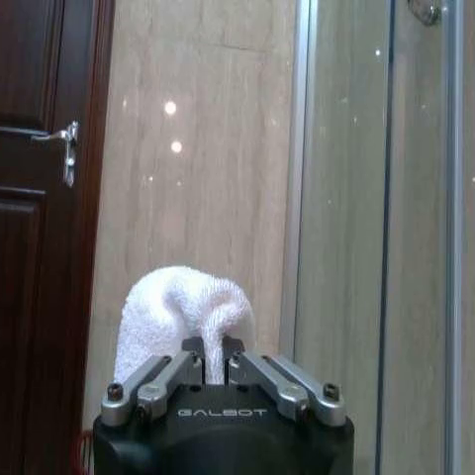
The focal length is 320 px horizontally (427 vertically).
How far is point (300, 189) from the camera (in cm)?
85.0
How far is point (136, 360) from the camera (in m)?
0.217
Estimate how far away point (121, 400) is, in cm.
12.7
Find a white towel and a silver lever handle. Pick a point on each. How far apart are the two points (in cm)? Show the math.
White towel: at (177, 304), depth ≈ 21.6 cm
Silver lever handle: at (67, 136), depth ≈ 95.7 cm
Gap across the image ≈ 46.2 cm
Depth gap = 95.7 − 21.6 = 74.1 cm
Total distance = √(gap across the image² + depth gap²) = √(46.2² + 74.1²) = 87.3 cm
